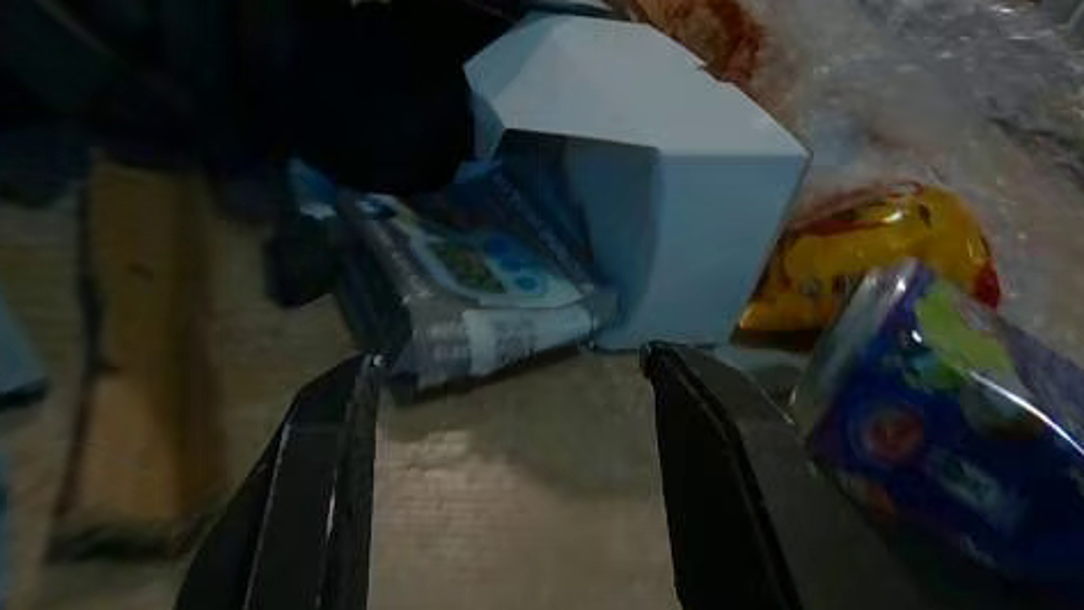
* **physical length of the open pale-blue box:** 0.107 m
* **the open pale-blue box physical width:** 0.065 m
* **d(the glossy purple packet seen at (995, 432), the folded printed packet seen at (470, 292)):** 0.126 m
